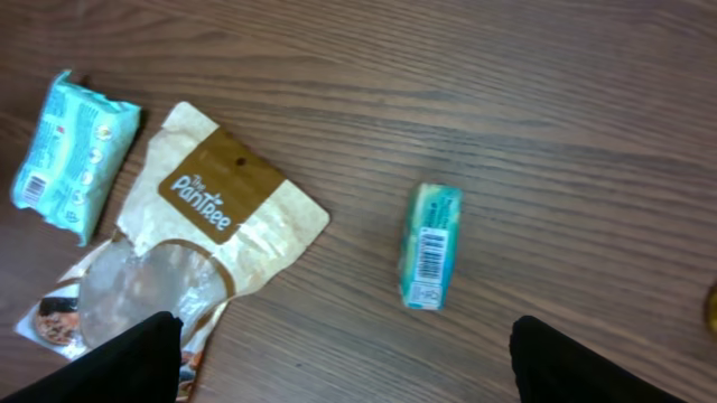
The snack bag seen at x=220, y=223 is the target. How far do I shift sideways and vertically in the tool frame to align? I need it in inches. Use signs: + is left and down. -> [+3.8, +1.9]
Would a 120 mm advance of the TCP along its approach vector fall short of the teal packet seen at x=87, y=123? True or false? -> true
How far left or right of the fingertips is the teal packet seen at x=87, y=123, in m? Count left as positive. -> +0.208
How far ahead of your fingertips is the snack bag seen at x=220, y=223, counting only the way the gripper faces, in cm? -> 15.1
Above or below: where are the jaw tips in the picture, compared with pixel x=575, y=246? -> below
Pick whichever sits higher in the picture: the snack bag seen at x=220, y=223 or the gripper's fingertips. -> the snack bag seen at x=220, y=223
